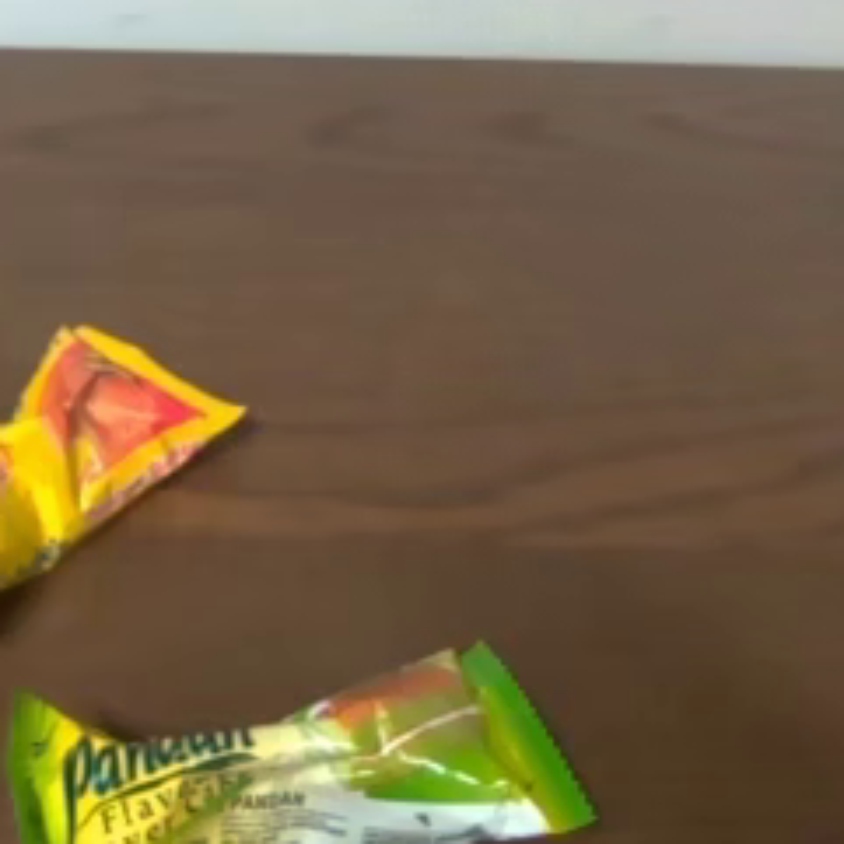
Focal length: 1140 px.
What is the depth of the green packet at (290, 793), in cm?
24.0
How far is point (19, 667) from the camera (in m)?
0.288
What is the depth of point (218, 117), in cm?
54.2
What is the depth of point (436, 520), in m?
0.333
